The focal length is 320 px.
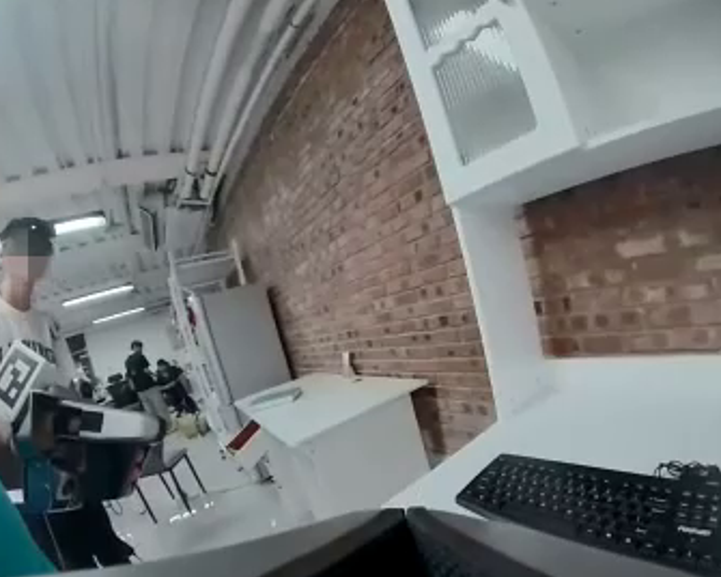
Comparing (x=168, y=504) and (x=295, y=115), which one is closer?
(x=295, y=115)

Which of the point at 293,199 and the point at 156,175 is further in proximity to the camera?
the point at 156,175

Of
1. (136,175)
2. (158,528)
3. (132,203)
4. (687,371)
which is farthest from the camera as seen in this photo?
(132,203)

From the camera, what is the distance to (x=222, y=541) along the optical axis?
1.535m

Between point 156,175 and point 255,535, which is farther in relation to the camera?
point 156,175

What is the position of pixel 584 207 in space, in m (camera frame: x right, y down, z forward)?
(0.549, -0.225, 0.707)

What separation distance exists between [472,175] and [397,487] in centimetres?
113.6

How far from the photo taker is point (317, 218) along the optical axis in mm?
1824

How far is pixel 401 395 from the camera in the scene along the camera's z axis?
1.217m

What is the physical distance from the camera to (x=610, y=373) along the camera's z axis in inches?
24.40

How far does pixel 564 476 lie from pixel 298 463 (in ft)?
3.439

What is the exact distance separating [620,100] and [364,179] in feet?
3.386

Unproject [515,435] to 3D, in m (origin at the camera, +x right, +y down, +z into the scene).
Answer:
(0.314, 0.295, 0.563)

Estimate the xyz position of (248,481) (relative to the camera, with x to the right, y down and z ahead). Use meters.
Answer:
(-0.962, 1.523, 2.312)

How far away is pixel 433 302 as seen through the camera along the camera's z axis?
1.208 m

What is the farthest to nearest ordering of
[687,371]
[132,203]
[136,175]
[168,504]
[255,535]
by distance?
[132,203] > [136,175] > [168,504] > [255,535] > [687,371]

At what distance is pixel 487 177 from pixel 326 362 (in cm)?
171.9

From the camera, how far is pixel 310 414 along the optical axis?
1246mm

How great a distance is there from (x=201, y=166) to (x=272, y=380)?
1779mm

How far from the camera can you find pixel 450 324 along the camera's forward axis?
1.150m

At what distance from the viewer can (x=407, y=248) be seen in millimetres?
1276

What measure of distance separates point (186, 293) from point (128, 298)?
9.766ft

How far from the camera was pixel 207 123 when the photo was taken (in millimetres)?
2106
